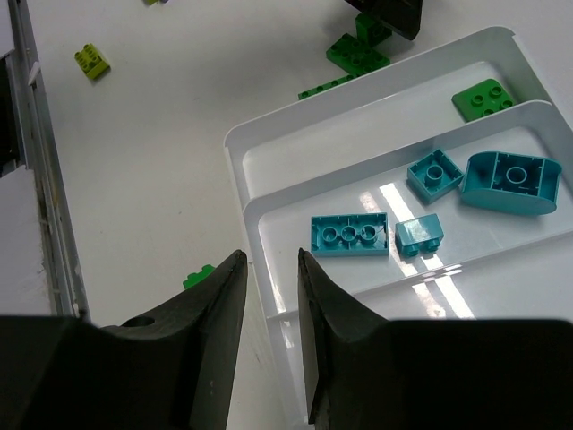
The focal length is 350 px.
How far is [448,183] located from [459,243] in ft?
0.17

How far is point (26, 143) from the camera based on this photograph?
0.48 m

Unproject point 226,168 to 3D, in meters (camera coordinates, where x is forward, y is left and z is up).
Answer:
(0.377, 0.064, 0.055)

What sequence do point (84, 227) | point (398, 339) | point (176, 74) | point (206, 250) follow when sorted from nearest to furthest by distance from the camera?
point (398, 339) → point (206, 250) → point (84, 227) → point (176, 74)

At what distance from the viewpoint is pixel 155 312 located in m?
0.08

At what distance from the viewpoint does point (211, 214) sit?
0.37 metres

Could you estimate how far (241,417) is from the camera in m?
0.30

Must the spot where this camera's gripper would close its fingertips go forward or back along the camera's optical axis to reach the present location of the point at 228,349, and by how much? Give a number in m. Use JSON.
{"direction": "back", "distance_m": 0.047}

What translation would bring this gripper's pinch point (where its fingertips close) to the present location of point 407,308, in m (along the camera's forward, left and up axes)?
(0.135, -0.105, -0.055)

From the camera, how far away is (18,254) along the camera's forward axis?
419mm

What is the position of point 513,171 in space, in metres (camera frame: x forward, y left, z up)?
(0.256, -0.167, 0.036)

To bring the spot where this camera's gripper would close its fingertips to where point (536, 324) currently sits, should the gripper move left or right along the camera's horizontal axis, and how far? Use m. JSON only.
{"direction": "right", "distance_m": 0.031}

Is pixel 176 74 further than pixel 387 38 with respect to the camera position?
Yes

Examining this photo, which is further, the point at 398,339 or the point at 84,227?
the point at 84,227

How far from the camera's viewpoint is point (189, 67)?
440 mm

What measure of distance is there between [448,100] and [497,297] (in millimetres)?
183

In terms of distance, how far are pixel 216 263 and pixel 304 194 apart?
11.1 cm

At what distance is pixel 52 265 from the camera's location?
0.41m

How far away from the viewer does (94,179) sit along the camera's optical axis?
428 millimetres

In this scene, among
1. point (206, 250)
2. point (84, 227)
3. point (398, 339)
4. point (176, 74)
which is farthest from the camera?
point (176, 74)

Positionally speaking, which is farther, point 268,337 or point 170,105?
point 170,105

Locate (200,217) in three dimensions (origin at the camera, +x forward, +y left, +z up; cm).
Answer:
(36.8, 9.0, 0.3)

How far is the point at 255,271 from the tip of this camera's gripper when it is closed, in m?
0.15

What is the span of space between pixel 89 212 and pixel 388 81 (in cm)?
36.3

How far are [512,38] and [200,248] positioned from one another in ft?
1.10

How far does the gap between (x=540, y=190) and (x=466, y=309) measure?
0.10 m

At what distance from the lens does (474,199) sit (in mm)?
276
